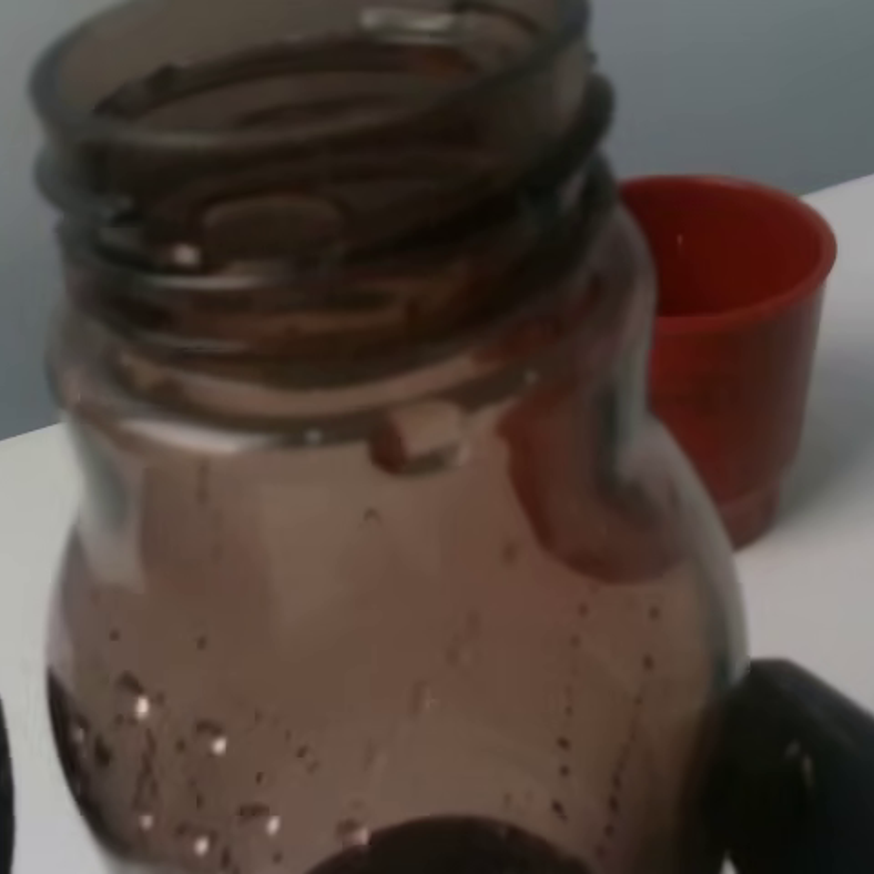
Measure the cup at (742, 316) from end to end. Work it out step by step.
True size ≈ 9.8 cm
Endpoints: (724, 180), (771, 522)
Apparent size = √((771 − 724)² + (522 − 180)²) = 345 px
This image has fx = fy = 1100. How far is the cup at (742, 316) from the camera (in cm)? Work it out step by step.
Depth = focal length × true size ÷ apparent size = 1100 × 9.8 ÷ 345 = 31.2 cm
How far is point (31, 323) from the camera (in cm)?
53.1
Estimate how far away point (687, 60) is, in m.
0.555
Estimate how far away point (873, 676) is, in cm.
26.9
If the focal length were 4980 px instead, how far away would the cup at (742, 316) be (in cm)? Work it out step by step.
Depth = focal length × true size ÷ apparent size = 4980 × 9.8 ÷ 345 = 141.5 cm
